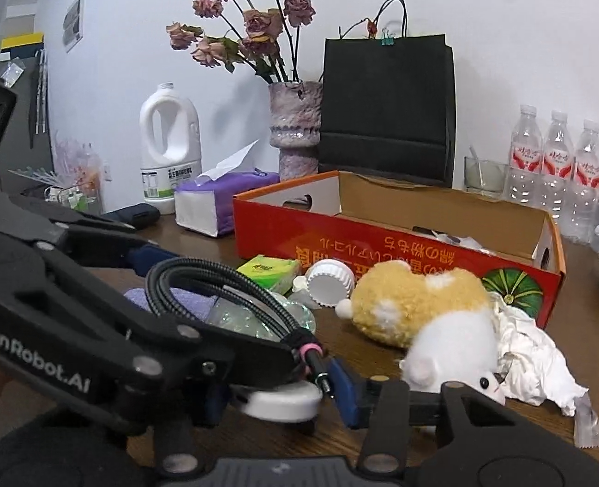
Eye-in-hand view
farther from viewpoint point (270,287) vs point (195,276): point (270,287)
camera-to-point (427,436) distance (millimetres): 158
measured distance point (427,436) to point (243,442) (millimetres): 102
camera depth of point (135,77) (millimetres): 1226
